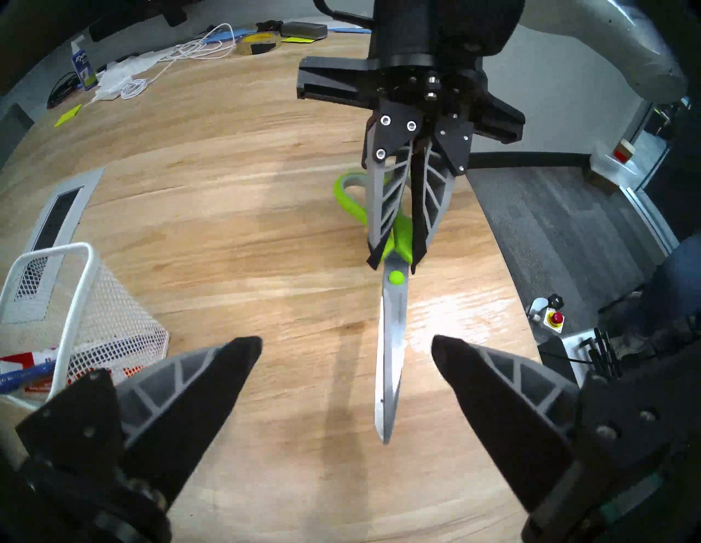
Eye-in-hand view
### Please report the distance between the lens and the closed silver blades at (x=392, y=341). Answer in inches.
5.6 in

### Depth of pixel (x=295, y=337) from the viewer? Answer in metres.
0.213 m

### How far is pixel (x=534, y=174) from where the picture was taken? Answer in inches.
58.3 in

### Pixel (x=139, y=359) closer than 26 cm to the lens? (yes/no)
Yes

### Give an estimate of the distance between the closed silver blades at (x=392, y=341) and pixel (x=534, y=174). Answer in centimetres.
183.5 cm

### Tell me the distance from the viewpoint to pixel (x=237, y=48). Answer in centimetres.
56.9 cm

